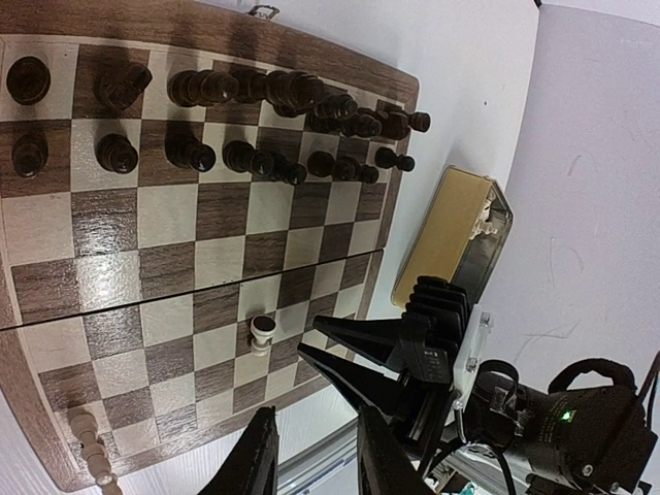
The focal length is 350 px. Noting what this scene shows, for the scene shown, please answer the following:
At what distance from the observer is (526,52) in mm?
462

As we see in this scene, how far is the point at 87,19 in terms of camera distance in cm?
9.6

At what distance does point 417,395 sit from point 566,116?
592 mm

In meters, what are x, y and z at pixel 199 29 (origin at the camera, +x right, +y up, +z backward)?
(-0.054, 0.094, -0.130)

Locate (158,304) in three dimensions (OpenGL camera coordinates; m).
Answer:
(-0.084, -0.033, -0.167)

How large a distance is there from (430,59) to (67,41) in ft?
0.965

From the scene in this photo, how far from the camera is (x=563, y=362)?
1.846 feet

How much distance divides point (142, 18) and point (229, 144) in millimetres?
74

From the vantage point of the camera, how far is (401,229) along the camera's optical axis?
359 millimetres

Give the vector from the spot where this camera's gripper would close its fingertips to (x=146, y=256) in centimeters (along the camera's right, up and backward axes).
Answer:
(-8.2, 4.6, -6.1)

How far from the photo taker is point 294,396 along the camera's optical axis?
0.292 m

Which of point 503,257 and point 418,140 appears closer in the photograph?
point 418,140

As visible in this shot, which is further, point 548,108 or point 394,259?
point 548,108

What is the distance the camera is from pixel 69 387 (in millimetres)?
141

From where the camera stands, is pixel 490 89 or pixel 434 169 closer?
pixel 434 169

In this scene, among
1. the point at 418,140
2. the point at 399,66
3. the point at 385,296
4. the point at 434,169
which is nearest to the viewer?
the point at 399,66

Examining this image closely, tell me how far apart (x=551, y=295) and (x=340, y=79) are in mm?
610

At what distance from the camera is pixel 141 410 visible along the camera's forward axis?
180 mm

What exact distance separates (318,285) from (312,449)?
1.017 ft

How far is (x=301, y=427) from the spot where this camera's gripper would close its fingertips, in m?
0.330

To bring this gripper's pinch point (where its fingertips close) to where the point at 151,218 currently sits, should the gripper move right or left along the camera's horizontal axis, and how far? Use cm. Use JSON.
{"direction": "left", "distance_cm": 7.8}

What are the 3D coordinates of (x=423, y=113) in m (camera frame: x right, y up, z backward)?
(0.068, 0.085, -0.217)

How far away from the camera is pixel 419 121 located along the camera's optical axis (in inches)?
8.56

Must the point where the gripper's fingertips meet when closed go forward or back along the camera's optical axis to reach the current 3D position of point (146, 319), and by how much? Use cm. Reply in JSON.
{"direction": "forward", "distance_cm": 7.2}

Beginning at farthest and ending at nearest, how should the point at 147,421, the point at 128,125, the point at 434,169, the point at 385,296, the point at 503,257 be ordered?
the point at 503,257 > the point at 385,296 > the point at 434,169 > the point at 147,421 > the point at 128,125

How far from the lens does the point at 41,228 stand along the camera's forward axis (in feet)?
0.372

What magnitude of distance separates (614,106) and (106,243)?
720 millimetres
